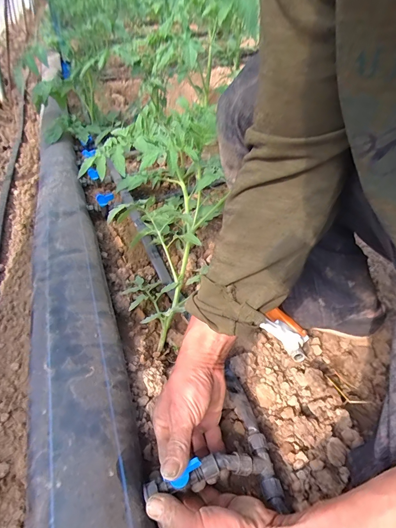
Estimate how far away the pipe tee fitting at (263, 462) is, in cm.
34.9
